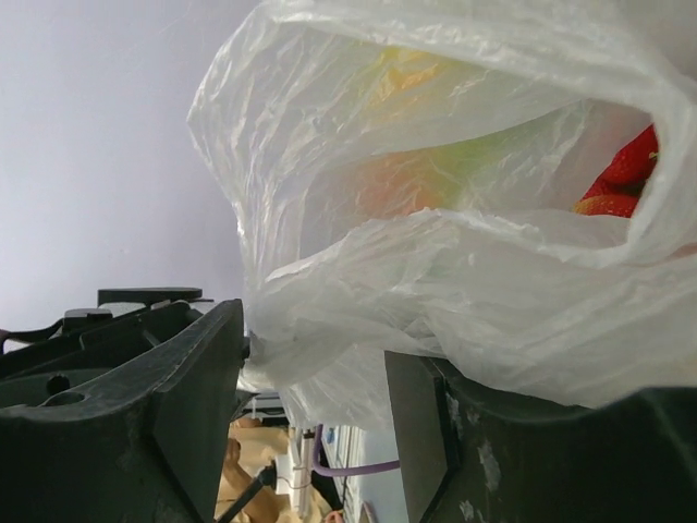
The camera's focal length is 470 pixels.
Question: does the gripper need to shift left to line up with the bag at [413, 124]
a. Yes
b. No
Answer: b

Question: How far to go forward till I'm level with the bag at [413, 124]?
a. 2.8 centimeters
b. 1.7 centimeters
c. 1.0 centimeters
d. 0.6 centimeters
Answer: a

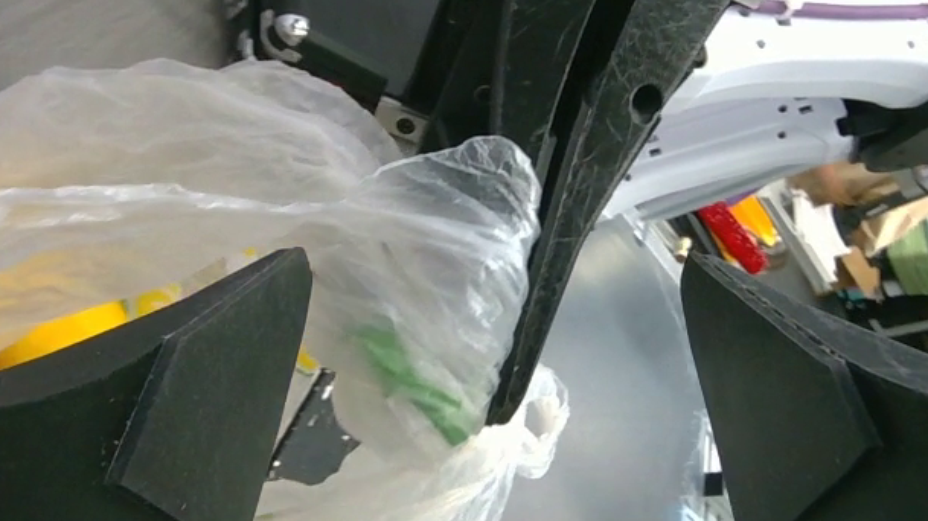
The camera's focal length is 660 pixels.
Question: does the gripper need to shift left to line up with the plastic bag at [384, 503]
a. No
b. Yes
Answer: b

